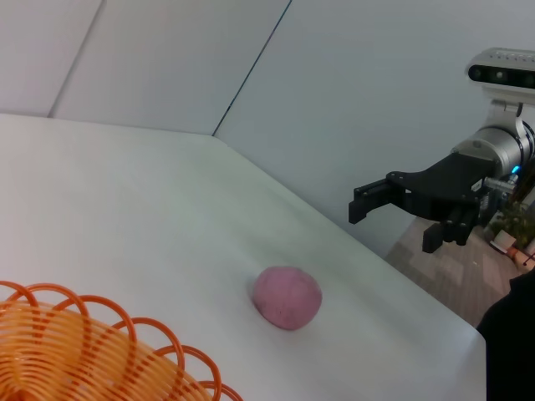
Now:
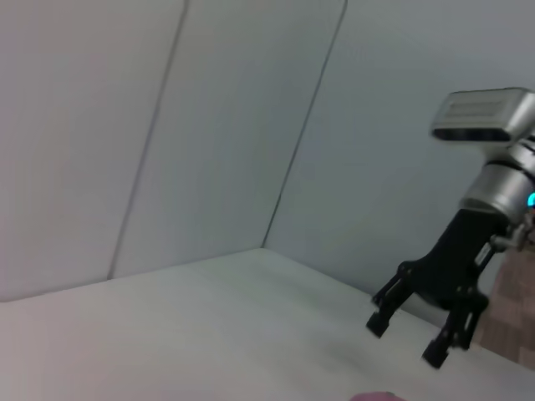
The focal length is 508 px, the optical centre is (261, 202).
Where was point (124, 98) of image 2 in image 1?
out of view
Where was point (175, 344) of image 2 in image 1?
[106, 191]
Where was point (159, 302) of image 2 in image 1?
[97, 153]
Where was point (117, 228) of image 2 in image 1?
[66, 66]
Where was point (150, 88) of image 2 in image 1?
out of view
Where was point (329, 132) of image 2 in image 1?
[306, 35]
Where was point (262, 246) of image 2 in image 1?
[214, 134]
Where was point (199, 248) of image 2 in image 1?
[149, 116]
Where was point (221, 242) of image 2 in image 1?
[173, 118]
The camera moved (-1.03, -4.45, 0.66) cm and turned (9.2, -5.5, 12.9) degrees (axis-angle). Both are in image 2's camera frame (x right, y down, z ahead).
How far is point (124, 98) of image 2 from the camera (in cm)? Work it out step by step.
Match in image 1: out of view, so can't triangulate
Depth ≈ 56.1 cm
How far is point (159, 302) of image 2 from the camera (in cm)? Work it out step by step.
Match in image 1: (97, 153)
Lens distortion: small
With the camera's turn undone = (97, 153) rotated by (-9.2, 5.5, -12.9) degrees = (151, 266)
Parallax in y = 266 − 302 = -36 px
Pixels from centre = 266 − 202 = 64 px
Depth = (focal length × move down − pixels from centre × move ahead) ÷ parallax = (508 × (-4.45) − 64 × 0.66) ÷ (-36) = (-2260.6 − 42.24) ÷ (-36) = -2302.84 ÷ (-36) = 64.0 cm
